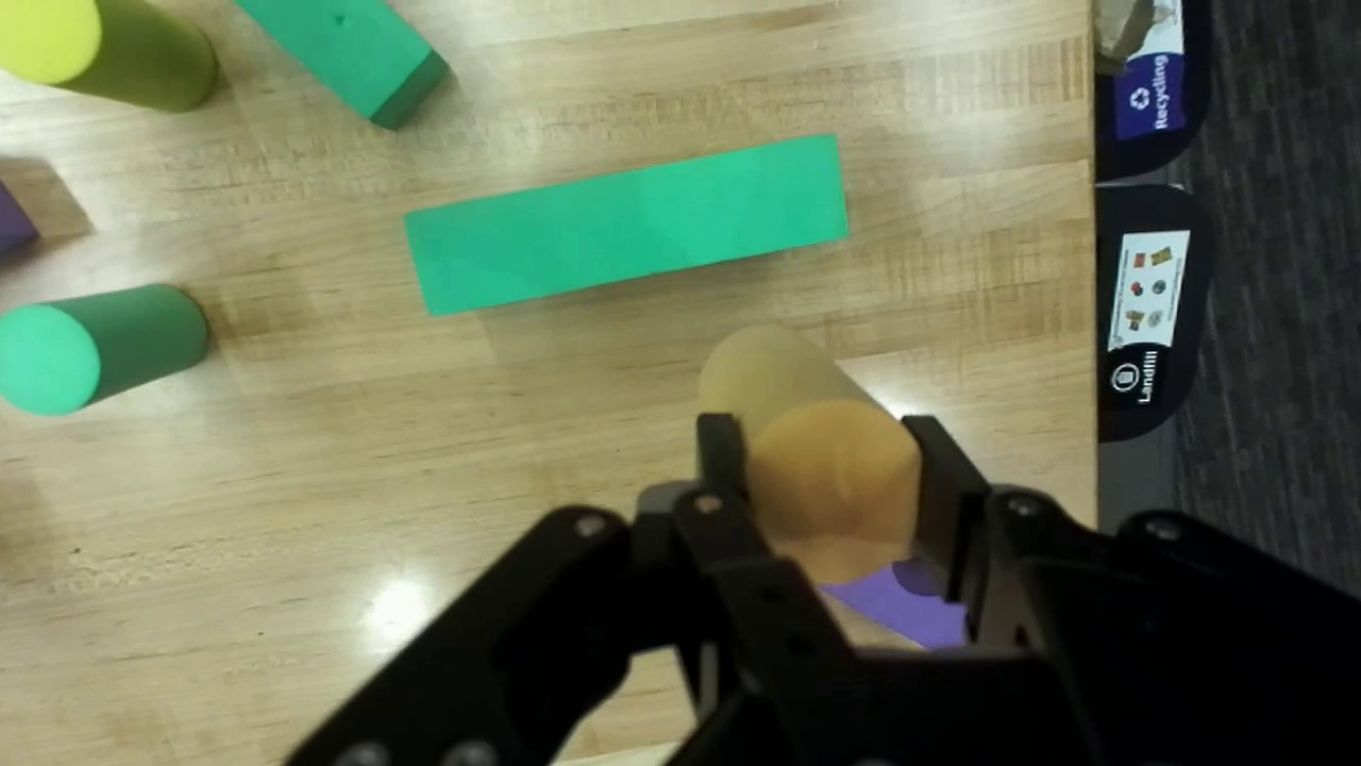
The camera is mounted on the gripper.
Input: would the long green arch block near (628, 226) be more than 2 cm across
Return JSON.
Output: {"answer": true}
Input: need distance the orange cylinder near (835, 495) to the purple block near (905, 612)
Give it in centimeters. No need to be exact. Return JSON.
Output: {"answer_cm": 23}
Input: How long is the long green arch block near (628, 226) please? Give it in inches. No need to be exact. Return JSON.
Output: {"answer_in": 6}
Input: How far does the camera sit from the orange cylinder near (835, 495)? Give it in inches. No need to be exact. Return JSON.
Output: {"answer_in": 6}
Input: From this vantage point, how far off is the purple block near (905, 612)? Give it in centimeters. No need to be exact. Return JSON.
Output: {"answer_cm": 35}
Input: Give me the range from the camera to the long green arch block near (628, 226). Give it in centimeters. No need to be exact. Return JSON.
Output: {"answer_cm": 27}
